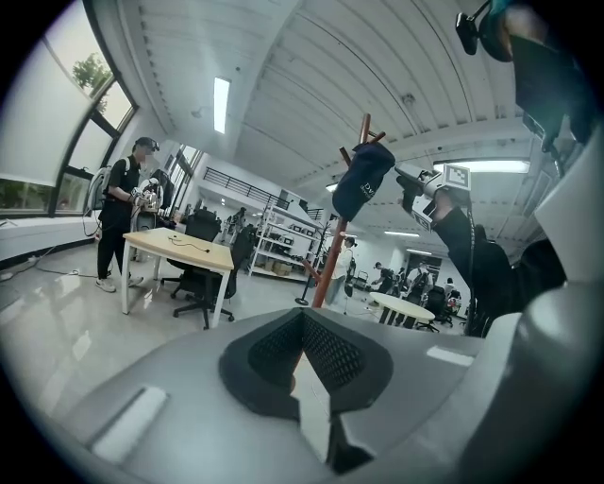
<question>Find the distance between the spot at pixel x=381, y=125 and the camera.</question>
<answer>Maybe 135.9 cm.</answer>
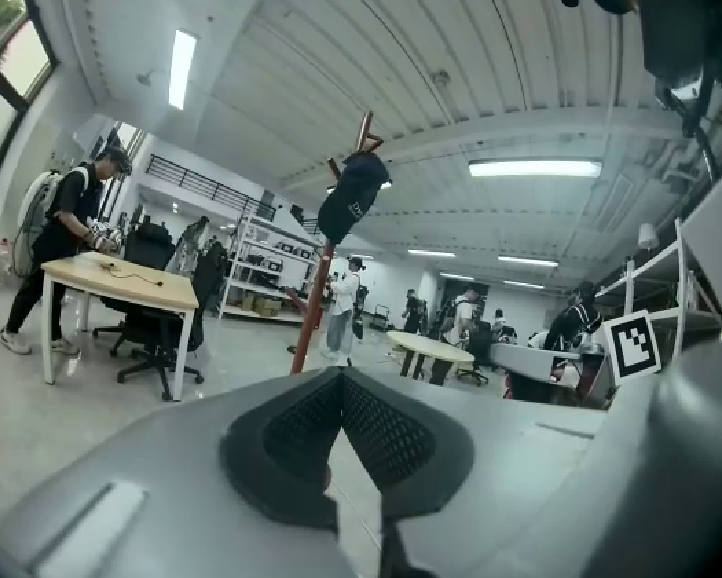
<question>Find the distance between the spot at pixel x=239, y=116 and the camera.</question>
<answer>Maybe 184.1 cm.</answer>
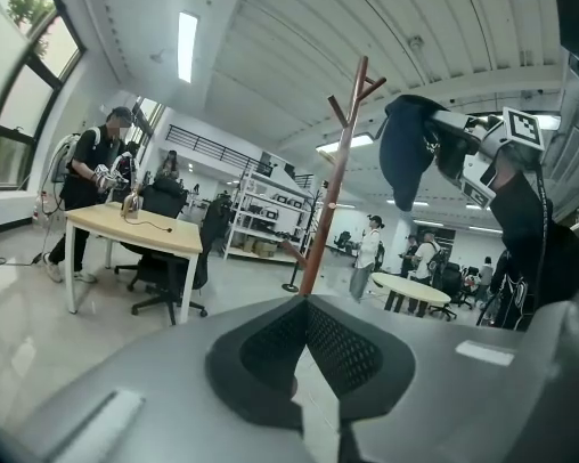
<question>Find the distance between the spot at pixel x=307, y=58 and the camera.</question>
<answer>Maybe 132.6 cm.</answer>
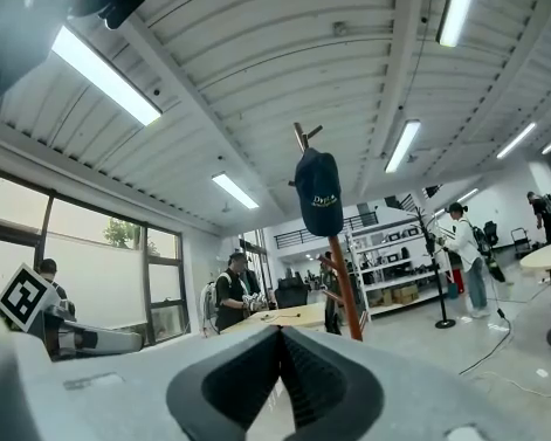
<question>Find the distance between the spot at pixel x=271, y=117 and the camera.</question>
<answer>Maybe 188.2 cm.</answer>
